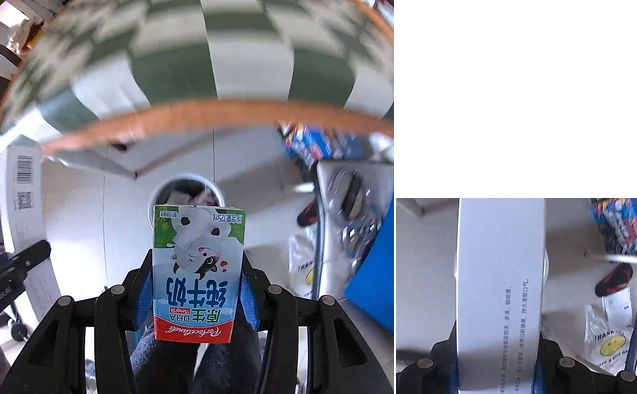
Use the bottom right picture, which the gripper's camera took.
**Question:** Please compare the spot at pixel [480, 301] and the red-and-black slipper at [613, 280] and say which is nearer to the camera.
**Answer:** spot at pixel [480, 301]

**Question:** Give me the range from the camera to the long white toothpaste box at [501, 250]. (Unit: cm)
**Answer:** 8.0

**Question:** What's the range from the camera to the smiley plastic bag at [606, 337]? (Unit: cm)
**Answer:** 83.6

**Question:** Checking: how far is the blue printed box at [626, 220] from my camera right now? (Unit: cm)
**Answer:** 66.8

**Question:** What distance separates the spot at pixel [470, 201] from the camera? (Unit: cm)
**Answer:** 7.7

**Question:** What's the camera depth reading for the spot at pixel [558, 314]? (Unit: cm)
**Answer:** 88.3

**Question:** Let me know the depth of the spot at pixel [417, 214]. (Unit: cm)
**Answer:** 67.2

